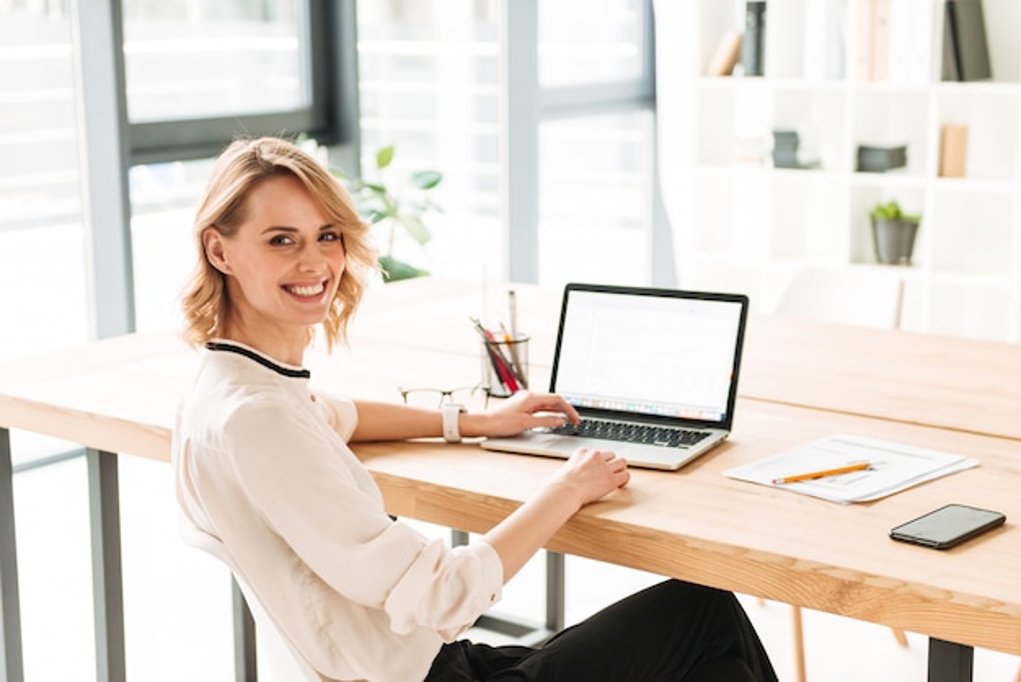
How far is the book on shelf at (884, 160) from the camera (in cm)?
534.4
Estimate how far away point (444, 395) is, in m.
2.469
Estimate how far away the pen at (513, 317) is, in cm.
257.0
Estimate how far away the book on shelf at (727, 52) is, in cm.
567.2
